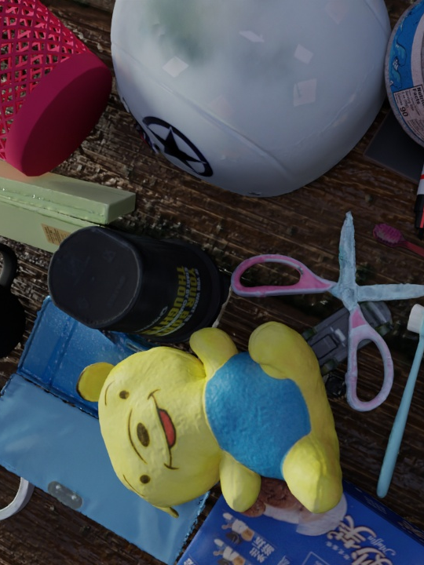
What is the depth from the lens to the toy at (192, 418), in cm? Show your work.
Opposite edges: (80, 394), (326, 394)
True size across the view ≈ 19.9 cm
Size in the image = 326 - 80 = 246 px
Focal length ≈ 720 px
Distance from the camera = focal length * true size / size in the image = 720 * 19.9 / 246 = 58.2 cm
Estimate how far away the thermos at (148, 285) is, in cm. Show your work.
Opposite edges: (49, 266), (225, 300)
True size across the view ≈ 14.7 cm
Size in the image = sqrt((225 - 49)^2 + (300 - 266)^2) = 179 px
Distance from the camera = focal length * true size / size in the image = 720 * 14.7 / 179 = 59.1 cm
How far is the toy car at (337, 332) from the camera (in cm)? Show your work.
Opposite edges: (315, 353), (387, 306)
True size across the view ≈ 7.5 cm
Size in the image = sqrt((387 - 315)^2 + (353 - 306)^2) = 86 px
Distance from the camera = focal length * true size / size in the image = 720 * 7.5 / 86 = 62.8 cm
